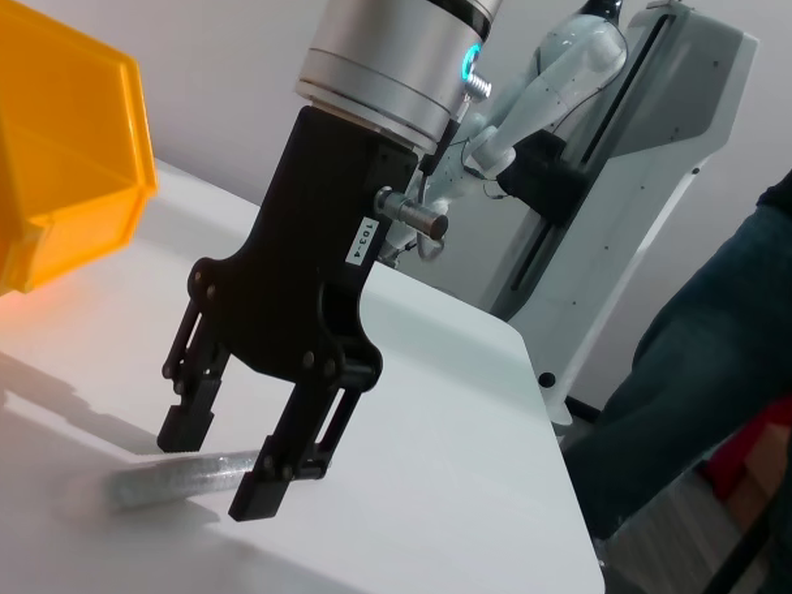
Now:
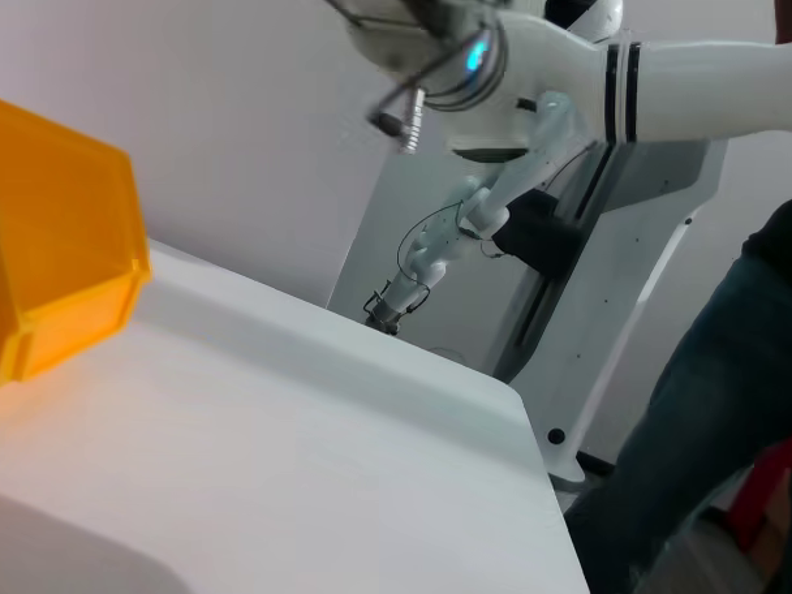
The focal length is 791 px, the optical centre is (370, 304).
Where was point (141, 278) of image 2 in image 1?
[146, 192]
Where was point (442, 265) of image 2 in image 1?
[444, 203]
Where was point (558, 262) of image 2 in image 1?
[561, 206]
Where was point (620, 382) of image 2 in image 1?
[613, 330]
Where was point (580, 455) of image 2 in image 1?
[569, 400]
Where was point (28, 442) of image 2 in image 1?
[29, 352]
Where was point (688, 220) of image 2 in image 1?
[695, 170]
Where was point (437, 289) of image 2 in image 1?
hidden
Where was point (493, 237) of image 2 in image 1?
[497, 177]
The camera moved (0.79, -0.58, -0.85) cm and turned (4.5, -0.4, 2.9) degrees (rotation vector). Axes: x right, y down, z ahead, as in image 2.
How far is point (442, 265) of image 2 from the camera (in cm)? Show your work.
Same point in image 1: (444, 203)
Lens distortion: small
With the camera's turn undone = (444, 203) rotated by (-4.5, 0.4, -2.9) degrees = (445, 262)
Disparity in x = 445 - 442 = 3 px, too small to triangulate
Depth by eye ≈ 192.5 cm
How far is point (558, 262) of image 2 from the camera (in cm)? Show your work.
Same point in image 1: (561, 206)
Lens distortion: small
With the camera's turn undone = (561, 206) rotated by (-4.5, 0.4, -2.9) degrees = (562, 259)
Disparity in x = 562 - 558 = 4 px, too small to triangulate
Depth by eye ≈ 195.7 cm
